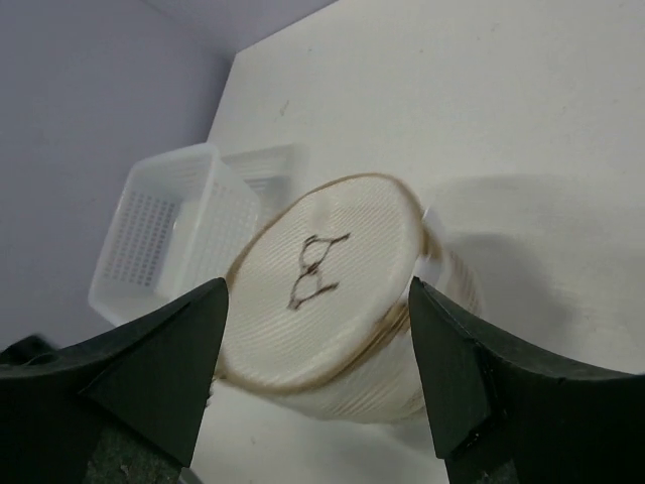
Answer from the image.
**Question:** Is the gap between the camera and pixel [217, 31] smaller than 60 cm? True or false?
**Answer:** false

